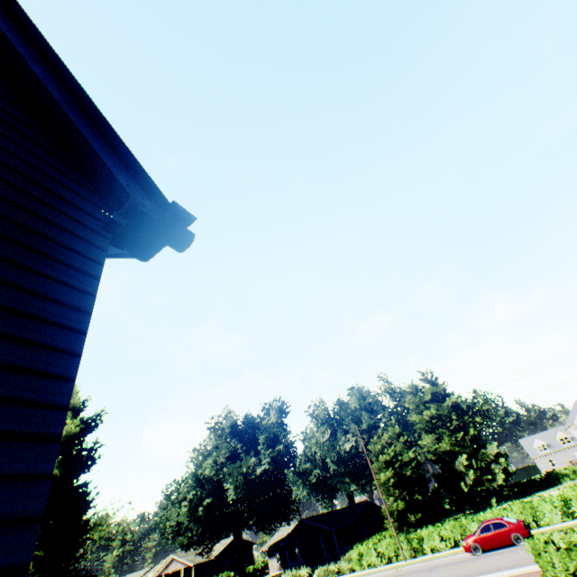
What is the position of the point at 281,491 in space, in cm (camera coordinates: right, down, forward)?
(-95, 2852, 4047)

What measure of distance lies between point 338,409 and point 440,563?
45.1 metres

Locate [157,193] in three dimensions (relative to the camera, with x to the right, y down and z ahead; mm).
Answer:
(-1213, -880, 2668)

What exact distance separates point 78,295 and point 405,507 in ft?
161

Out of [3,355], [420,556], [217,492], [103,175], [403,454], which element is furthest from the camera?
[403,454]

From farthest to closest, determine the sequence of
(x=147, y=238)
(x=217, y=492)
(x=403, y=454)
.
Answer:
(x=403, y=454) > (x=217, y=492) > (x=147, y=238)

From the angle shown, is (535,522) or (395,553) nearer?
(535,522)

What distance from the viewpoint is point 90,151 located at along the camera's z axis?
2412mm

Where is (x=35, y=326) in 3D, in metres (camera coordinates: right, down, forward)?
(-1.50, 0.23, 1.71)

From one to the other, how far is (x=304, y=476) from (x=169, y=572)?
30574 millimetres

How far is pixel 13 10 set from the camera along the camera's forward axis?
2373 mm

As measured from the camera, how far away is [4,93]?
246 cm

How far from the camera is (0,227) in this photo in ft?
6.06

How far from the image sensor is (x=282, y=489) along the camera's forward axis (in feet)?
133

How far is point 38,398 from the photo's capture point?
1.54 meters

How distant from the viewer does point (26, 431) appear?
1.43 metres

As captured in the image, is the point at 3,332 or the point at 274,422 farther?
the point at 274,422

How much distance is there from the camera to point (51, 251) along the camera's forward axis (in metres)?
2.05

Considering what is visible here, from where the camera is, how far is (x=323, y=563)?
43125 mm

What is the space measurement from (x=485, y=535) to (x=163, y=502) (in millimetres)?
39280

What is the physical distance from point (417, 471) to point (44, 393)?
2452 inches

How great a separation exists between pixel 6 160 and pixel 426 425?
227 ft
